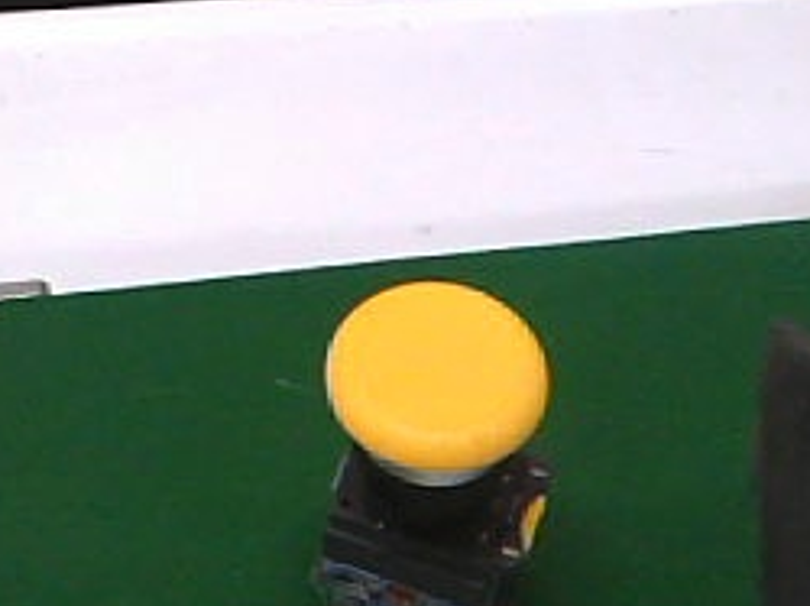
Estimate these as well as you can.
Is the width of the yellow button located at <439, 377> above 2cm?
yes
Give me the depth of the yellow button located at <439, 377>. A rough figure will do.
approx. 27cm
